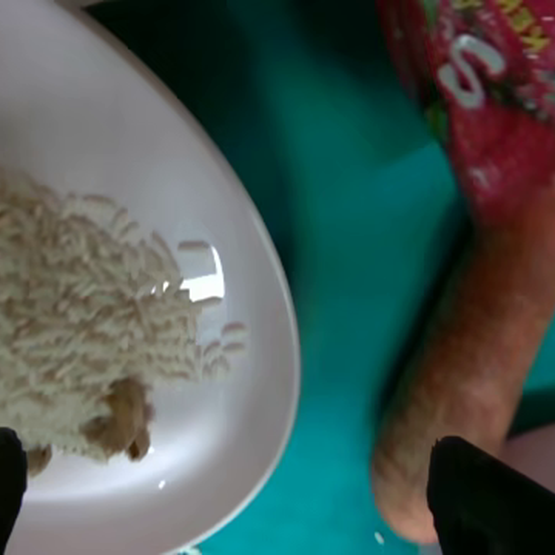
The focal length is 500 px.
Prompt: Quick one, camera's view: which side of the red wrapper at (520, 68) is farther from the gripper, right or left?
A. left
B. right
Response: B.

Prompt: To push the red wrapper at (520, 68) toward the gripper, which side of it should your hand go on, right or left, as seen from the camera?
A. right
B. left
Response: A.

